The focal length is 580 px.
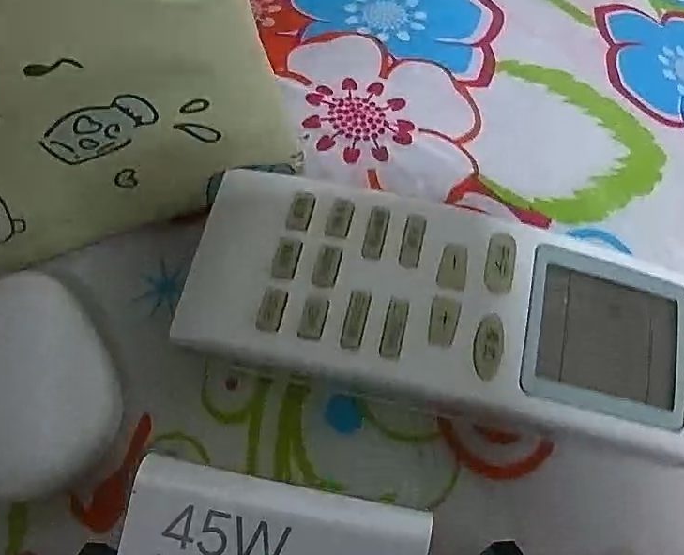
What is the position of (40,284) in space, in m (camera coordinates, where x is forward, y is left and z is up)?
(0.126, 0.072, 0.001)

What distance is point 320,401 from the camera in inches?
5.09

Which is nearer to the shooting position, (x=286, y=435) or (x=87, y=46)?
(x=87, y=46)

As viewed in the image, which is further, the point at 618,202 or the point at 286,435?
the point at 618,202

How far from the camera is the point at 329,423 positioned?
127 mm

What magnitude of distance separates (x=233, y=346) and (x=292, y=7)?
132mm

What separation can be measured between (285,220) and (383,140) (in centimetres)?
4.9

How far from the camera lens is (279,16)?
18.6 centimetres

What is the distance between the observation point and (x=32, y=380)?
0.382 ft

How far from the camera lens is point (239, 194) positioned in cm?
13.2

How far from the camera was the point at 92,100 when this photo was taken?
0.100 metres

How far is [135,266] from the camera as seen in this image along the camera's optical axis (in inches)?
5.71

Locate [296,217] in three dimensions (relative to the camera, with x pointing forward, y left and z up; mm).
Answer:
(127, 10, 13)

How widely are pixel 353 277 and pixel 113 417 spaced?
6.1 cm

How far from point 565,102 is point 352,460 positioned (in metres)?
0.127

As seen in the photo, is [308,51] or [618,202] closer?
[618,202]

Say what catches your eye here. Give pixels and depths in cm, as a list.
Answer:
- floral tablecloth (632,40): 18.4 cm

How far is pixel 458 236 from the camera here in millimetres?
125
